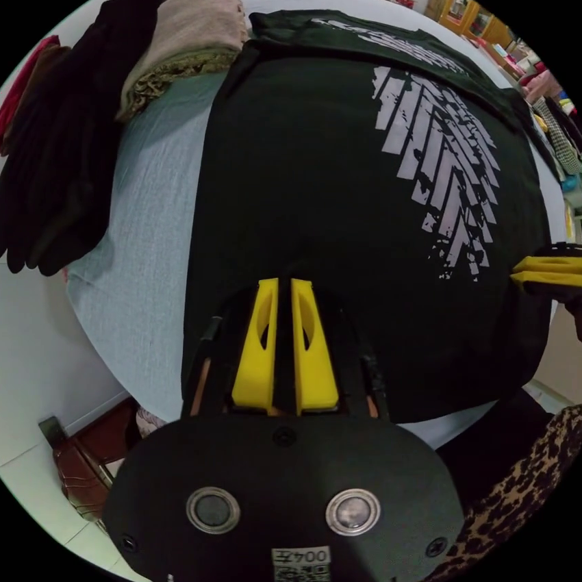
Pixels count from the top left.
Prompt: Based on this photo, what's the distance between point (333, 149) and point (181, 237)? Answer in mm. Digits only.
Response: 184

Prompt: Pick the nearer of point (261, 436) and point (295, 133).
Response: point (261, 436)

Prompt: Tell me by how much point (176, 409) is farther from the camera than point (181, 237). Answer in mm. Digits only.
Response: 32

